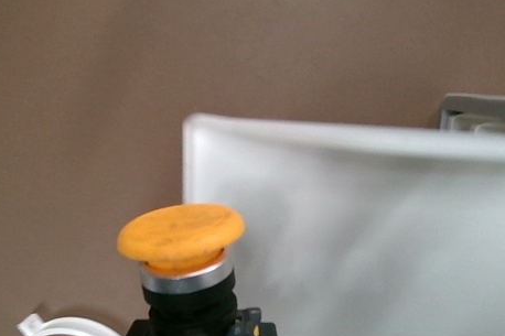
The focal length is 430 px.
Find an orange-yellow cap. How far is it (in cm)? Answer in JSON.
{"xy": [179, 239], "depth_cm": 13.0}
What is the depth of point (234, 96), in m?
0.402
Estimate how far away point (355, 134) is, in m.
0.182
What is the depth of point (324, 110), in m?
0.393
